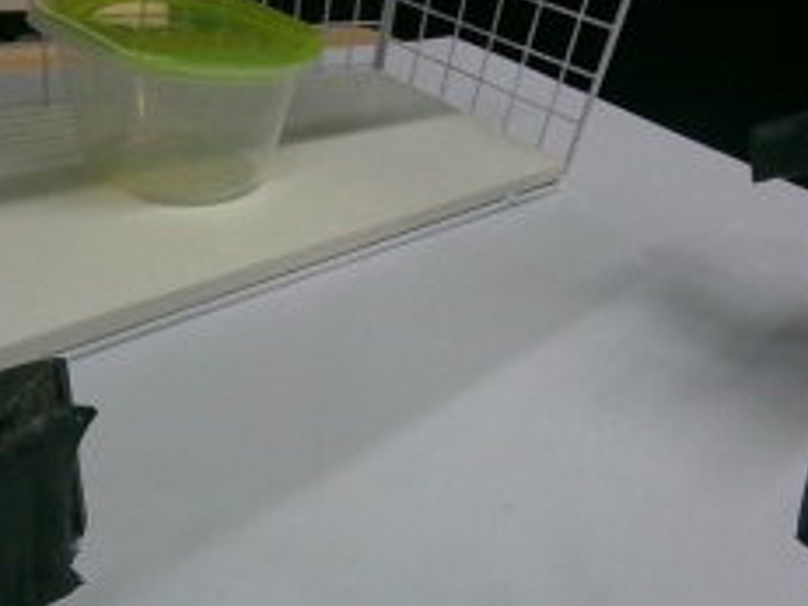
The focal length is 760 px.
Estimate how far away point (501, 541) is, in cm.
22.0
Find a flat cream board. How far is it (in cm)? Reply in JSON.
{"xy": [64, 281], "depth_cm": 25.0}
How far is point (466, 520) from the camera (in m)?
0.22
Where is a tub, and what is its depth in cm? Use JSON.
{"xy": [176, 92], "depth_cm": 27.1}
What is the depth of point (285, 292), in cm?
29.9
